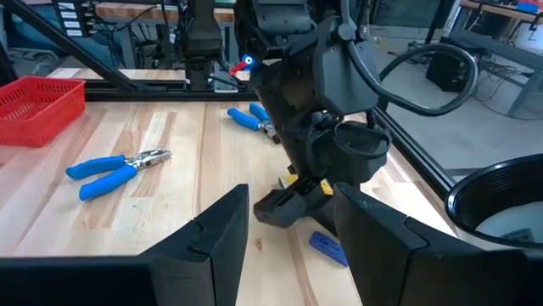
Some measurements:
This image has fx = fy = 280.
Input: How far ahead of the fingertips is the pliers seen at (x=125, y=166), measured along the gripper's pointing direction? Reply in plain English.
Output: The approach-axis offset between the TCP and the pliers seen at (x=125, y=166) is 27cm.
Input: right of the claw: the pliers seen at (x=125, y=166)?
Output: No.
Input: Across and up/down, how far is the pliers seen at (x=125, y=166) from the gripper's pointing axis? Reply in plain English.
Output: The alignment correction needed for the pliers seen at (x=125, y=166) in the gripper's own frame is 22cm left and 10cm down.
